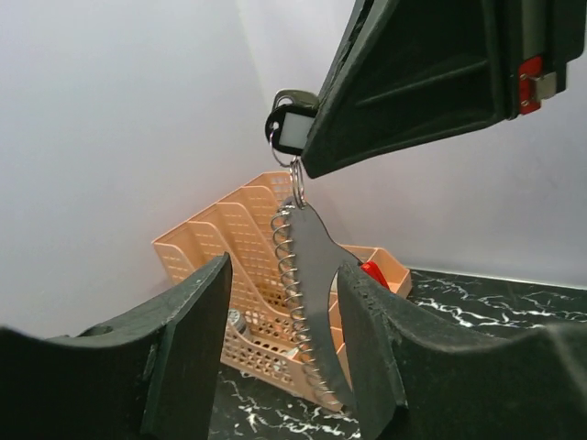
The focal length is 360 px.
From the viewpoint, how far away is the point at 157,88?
2.277 ft

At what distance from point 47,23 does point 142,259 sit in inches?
16.53

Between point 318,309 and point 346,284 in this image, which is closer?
point 346,284

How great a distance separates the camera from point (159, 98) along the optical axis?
2.292 ft

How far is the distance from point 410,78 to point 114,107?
63.3 centimetres

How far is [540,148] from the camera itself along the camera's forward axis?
59.4 centimetres

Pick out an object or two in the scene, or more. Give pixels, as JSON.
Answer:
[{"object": "small wire ring", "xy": [296, 170]}]

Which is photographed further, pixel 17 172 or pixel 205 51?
pixel 205 51

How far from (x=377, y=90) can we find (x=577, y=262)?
2.334 ft

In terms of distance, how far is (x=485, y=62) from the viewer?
0.412 ft

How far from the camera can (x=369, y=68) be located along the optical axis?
13.6 centimetres

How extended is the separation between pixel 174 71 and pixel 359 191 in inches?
18.84

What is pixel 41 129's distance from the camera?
0.563 metres

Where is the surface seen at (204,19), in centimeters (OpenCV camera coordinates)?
(-17.6, -43.1, 75.6)

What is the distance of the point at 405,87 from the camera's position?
138mm

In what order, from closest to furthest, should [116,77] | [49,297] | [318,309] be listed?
[318,309], [49,297], [116,77]

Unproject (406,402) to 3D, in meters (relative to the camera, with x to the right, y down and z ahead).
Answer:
(0.021, 0.032, 0.063)

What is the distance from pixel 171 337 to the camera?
0.243 ft
